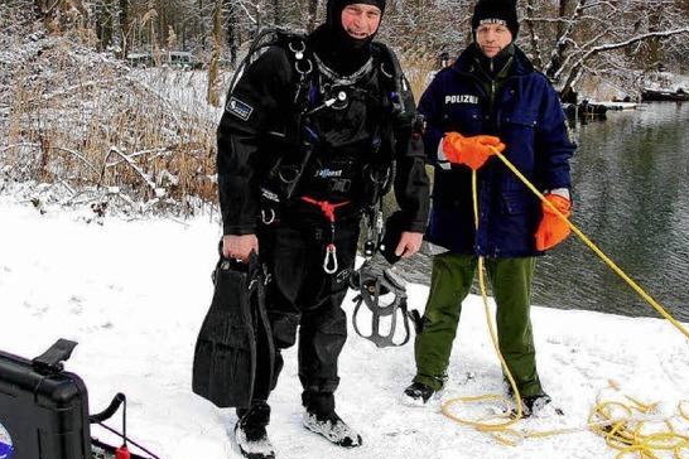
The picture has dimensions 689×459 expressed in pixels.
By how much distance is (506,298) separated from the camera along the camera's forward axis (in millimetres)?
3172

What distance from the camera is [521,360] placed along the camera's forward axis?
321 cm

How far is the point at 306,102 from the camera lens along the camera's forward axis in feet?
7.96

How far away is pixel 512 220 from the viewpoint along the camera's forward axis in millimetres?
3073

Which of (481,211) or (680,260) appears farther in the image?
(680,260)

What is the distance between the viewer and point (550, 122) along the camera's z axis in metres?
3.07

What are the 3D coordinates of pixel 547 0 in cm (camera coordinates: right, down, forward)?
(515, -582, 1830)

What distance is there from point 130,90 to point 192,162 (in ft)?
2.72

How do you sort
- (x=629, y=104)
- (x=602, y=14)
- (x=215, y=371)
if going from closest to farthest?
1. (x=215, y=371)
2. (x=602, y=14)
3. (x=629, y=104)

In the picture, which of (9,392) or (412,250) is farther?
(412,250)

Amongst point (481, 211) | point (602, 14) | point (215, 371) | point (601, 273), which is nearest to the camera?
point (215, 371)

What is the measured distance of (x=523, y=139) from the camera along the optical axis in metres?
3.05

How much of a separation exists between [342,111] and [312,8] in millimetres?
13075

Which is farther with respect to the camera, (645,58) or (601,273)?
(645,58)

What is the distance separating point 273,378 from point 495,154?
1.31m

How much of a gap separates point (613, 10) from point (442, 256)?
1608cm

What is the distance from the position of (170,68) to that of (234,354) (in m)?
4.85

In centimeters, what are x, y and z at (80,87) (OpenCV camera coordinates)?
(-226, -121, 612)

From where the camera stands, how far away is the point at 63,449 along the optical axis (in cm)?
161

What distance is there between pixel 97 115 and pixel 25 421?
4.84m

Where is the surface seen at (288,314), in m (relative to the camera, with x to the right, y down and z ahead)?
(-0.21, 0.31, 2.64)

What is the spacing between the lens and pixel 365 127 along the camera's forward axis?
2577mm

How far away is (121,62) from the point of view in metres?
6.51
